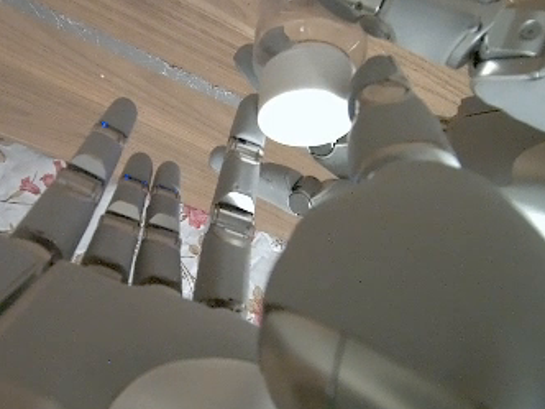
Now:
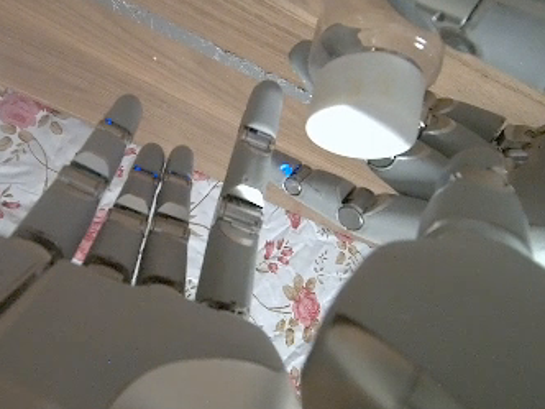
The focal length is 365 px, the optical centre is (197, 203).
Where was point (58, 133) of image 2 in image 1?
[1, 161]
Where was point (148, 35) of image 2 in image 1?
[95, 53]
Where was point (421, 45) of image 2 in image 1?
[346, 35]
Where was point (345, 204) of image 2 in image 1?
[294, 191]
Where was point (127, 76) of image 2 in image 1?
[74, 96]
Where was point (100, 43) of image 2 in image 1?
[45, 63]
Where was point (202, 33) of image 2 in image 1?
[149, 49]
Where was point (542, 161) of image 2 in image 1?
[461, 135]
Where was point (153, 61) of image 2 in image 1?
[101, 79]
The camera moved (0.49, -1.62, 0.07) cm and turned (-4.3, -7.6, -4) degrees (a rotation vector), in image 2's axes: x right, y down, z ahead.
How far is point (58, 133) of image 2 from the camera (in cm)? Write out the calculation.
In image 1: (1, 161)
Lens distortion: small, but non-square pixels can throw off triangulation
Estimated depth ≈ 54.2 cm
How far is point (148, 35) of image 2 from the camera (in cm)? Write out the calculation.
In image 1: (95, 53)
Lens distortion: small, but non-square pixels can throw off triangulation
Estimated depth ≈ 34.0 cm
